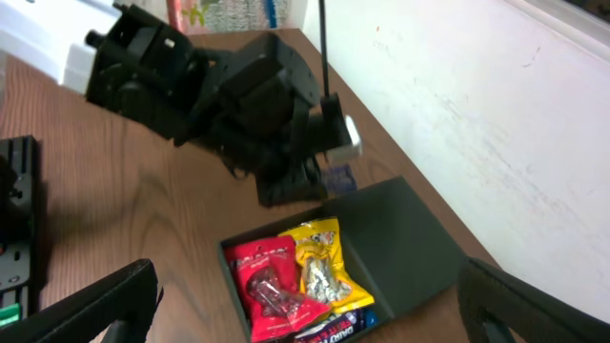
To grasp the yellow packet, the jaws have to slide right.
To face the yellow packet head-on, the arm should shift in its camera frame down.
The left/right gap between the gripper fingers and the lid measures seventeen centimetres right.
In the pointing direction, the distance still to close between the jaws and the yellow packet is twenty-seven centimetres.
